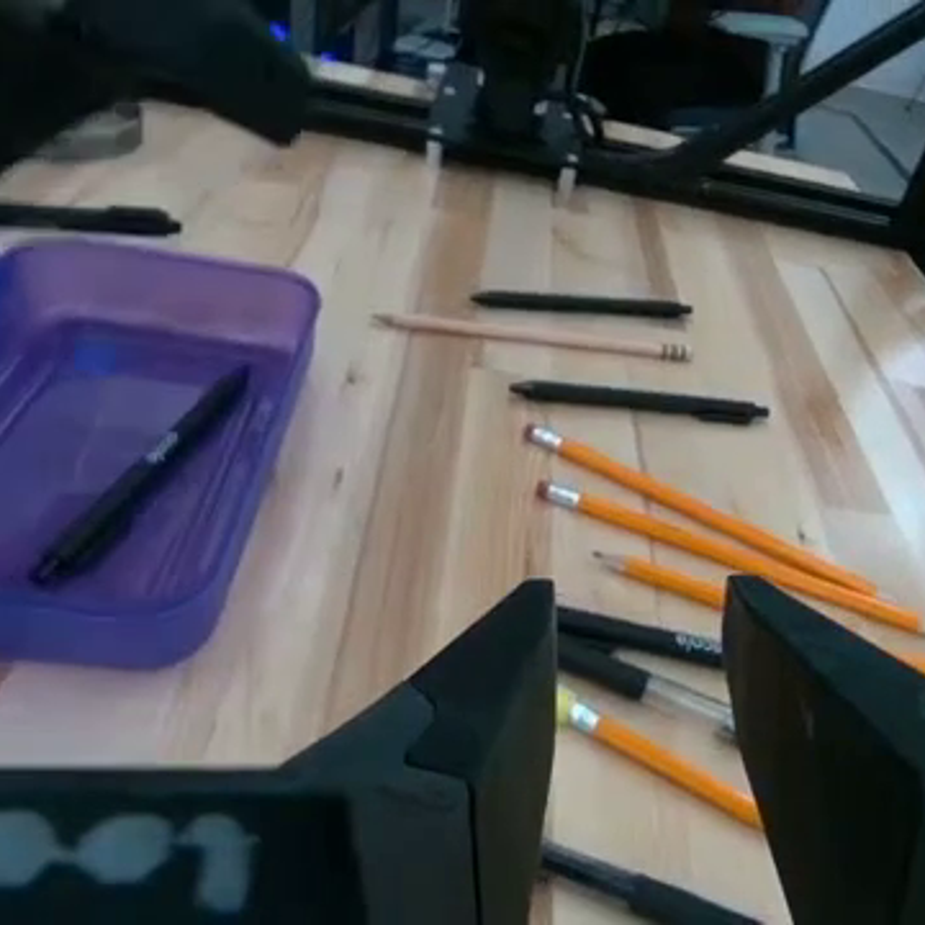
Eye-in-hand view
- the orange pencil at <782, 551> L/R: Right
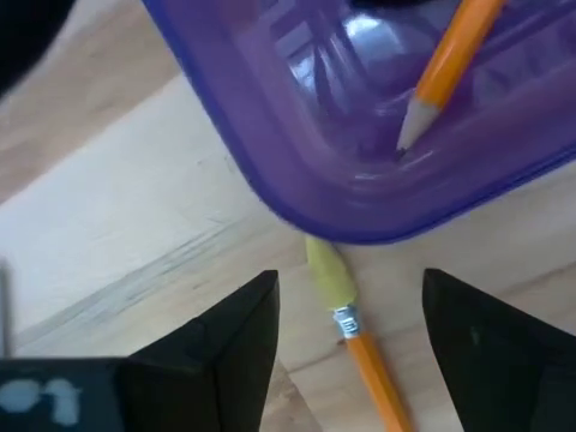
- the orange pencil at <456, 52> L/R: Right
